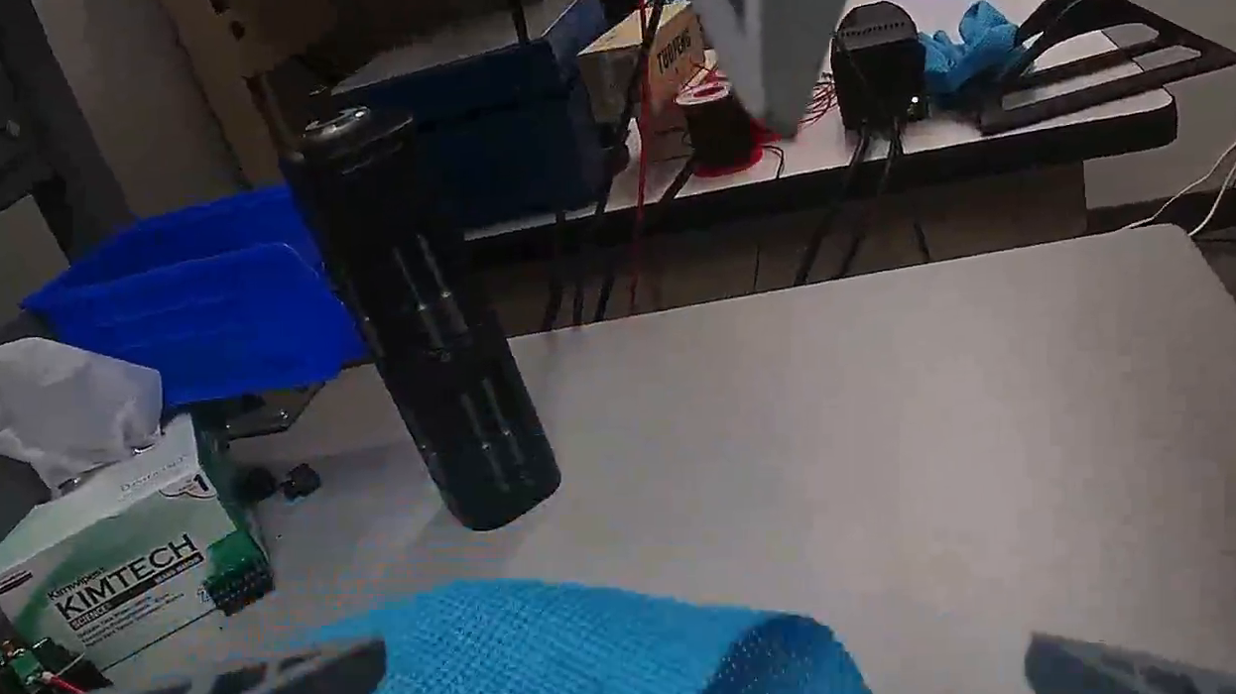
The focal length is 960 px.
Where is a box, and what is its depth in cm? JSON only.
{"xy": [133, 554], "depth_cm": 44.9}
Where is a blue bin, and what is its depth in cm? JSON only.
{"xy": [212, 295], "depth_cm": 46.0}
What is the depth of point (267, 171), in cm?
86.9
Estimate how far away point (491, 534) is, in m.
0.473
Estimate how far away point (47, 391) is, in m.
0.453
